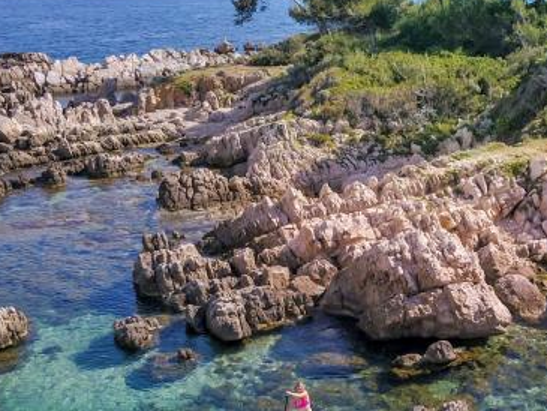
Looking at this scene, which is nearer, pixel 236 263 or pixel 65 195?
pixel 236 263

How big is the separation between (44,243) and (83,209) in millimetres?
6021

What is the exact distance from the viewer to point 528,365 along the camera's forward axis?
2643 centimetres

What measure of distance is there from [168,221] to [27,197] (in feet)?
35.0

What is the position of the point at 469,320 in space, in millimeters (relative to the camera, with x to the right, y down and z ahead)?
(6170, 3604, 27806)

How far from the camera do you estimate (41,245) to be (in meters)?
41.6

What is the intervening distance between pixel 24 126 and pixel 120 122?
6.55m

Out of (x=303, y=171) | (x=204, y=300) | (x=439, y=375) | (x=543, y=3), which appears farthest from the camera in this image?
(x=543, y=3)

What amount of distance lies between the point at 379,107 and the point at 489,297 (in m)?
24.9

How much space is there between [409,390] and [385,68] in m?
33.4

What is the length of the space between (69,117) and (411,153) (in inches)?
1229

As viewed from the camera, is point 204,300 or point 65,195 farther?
point 65,195

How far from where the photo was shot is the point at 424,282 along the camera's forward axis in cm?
2899

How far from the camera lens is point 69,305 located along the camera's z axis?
112ft

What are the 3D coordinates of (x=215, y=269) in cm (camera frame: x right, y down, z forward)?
(-219, 240, 3413)

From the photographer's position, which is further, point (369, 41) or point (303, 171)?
point (369, 41)

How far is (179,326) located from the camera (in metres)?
31.5

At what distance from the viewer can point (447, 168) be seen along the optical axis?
37970 mm

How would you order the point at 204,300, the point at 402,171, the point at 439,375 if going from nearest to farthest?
the point at 439,375 < the point at 204,300 < the point at 402,171

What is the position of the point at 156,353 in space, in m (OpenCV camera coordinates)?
(-3.77, 4.79, 29.41)

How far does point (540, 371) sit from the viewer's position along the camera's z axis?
26008 millimetres

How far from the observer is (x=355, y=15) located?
6959cm

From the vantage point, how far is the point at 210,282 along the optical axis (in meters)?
32.9
